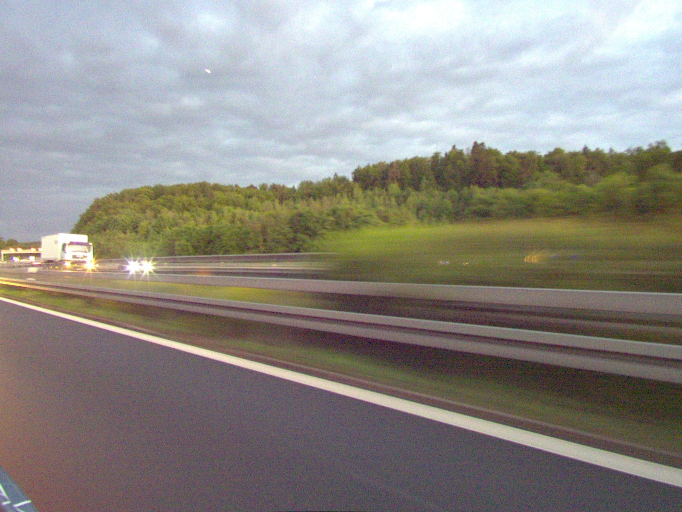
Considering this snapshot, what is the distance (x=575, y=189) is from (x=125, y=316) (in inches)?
3034

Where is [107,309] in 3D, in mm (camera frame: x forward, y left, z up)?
(12777, 7168, -1588)

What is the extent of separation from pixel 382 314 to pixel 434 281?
1751 millimetres

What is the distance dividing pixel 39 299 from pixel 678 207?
195ft

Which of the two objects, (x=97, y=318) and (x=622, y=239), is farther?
(x=97, y=318)

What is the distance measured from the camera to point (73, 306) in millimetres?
12828

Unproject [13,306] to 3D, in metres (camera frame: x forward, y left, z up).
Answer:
(14.40, 11.43, -1.73)

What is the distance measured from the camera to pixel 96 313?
1211 centimetres

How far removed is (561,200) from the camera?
62.4m

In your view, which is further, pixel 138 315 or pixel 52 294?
pixel 52 294

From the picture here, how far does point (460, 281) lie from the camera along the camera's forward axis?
5213 mm

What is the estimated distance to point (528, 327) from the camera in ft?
22.6

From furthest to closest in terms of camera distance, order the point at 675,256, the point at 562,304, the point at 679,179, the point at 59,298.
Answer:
1. the point at 679,179
2. the point at 59,298
3. the point at 675,256
4. the point at 562,304

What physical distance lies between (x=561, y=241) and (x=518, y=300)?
48.5 inches

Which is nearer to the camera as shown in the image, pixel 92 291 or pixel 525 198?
pixel 92 291

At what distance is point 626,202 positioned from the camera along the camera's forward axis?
5604 centimetres

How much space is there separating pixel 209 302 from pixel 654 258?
22.8ft

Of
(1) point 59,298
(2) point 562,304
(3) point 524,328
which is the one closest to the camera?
(2) point 562,304

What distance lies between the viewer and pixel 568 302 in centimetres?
433

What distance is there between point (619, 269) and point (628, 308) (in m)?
1.11

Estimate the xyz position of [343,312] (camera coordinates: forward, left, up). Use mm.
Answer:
(7743, -43, -1002)

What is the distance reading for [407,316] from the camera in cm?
700

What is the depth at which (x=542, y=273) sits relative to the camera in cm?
491
